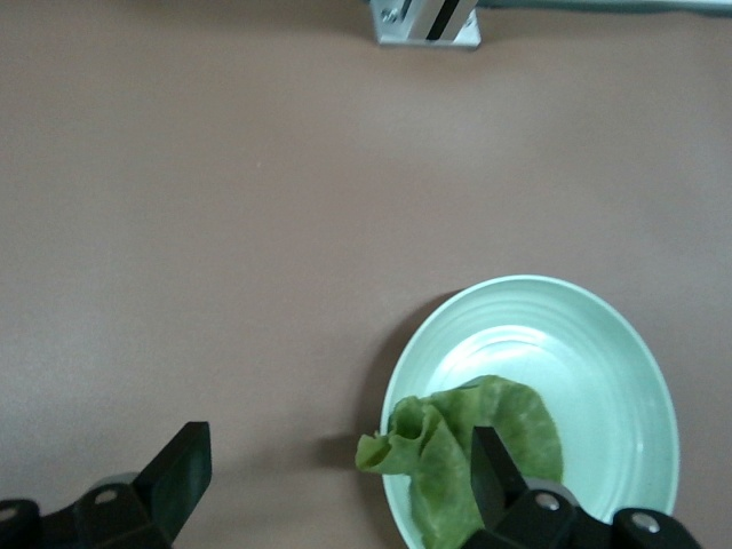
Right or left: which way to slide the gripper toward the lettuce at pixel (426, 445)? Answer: Right.
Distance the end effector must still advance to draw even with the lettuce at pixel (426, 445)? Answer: Approximately 0.085 m.
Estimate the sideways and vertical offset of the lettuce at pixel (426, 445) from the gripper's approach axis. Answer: 0.042 m to the right, 0.040 m down.
